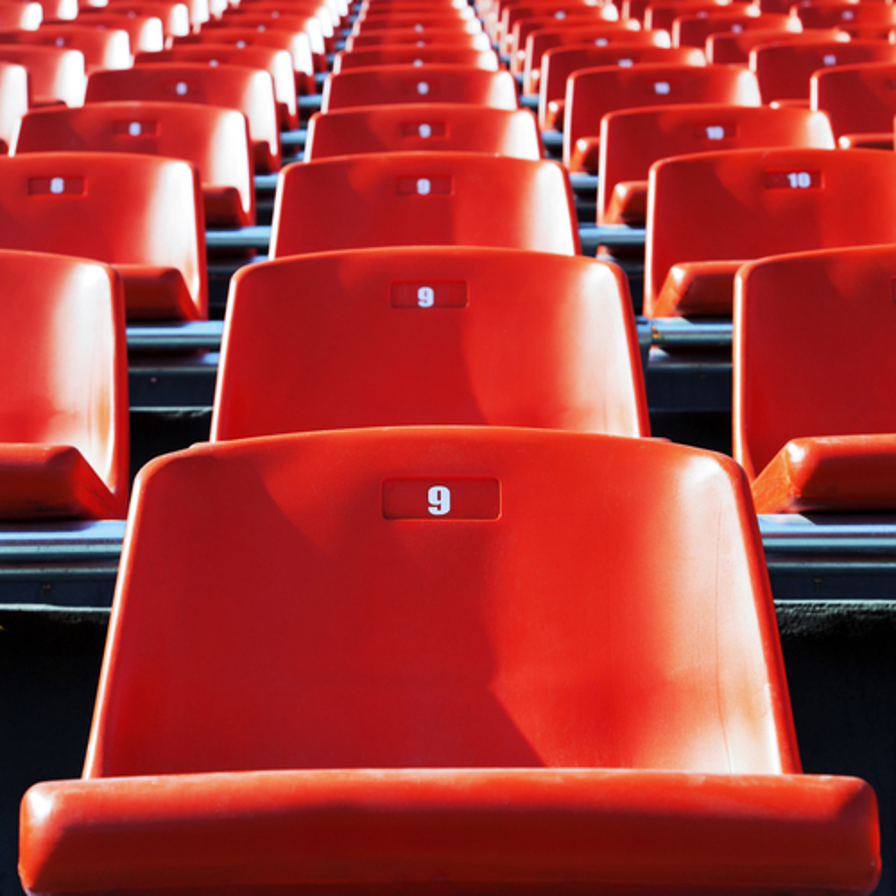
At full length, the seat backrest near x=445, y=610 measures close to 41 centimetres.
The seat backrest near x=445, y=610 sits 111 centimetres from the camera.
